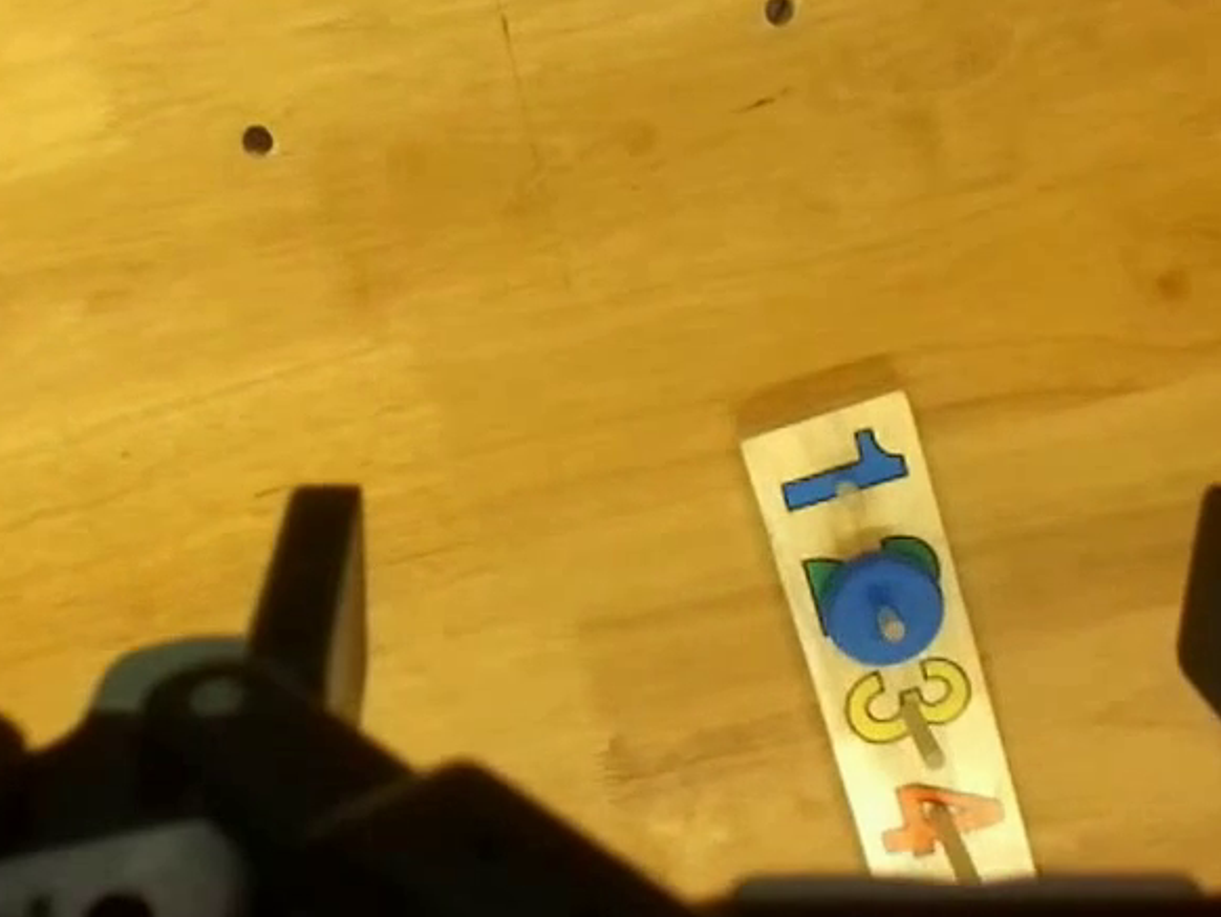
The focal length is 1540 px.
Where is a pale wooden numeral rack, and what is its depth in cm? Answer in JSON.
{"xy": [871, 766], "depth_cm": 52.3}
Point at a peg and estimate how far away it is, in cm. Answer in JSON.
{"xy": [888, 628], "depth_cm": 49.5}
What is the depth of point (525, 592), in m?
0.509
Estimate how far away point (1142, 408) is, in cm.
49.1
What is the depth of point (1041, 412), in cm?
49.2
